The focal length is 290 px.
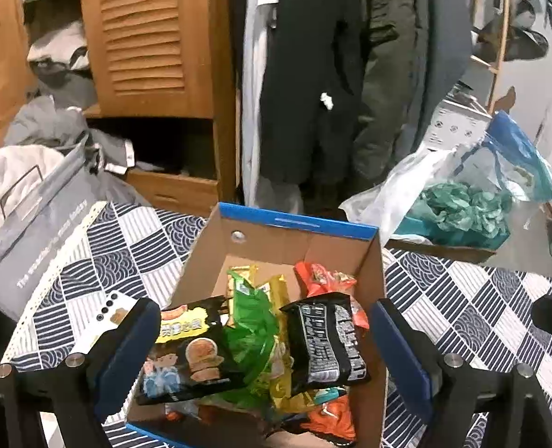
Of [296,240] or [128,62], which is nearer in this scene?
[296,240]

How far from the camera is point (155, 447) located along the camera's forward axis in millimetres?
236

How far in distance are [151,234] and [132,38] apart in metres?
0.51

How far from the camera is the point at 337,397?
242 mm

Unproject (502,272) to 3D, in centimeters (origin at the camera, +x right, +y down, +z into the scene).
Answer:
(44.9, 9.6, 42.9)

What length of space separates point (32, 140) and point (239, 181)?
2.133ft

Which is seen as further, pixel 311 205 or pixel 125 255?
pixel 311 205

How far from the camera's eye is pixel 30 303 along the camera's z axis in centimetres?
33.7

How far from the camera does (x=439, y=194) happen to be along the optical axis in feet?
1.74

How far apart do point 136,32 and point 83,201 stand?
437 mm

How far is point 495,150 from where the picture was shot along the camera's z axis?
1.497ft

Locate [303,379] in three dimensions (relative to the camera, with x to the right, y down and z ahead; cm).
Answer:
(2.4, 13.0, 21.3)

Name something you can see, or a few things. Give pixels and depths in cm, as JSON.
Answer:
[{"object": "white phone", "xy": [105, 317], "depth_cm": 36.1}, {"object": "black cartoon packet", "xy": [191, 355], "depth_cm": 19.7}, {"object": "cardboard box", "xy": [293, 243], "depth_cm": 41.3}, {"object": "green bag", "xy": [254, 327], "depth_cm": 24.6}]

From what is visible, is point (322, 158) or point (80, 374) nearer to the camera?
point (80, 374)

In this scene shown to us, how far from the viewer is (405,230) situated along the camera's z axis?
0.56 metres

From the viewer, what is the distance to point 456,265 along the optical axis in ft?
1.44

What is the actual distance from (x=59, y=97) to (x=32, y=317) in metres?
0.80

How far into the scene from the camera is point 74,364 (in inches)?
2.42
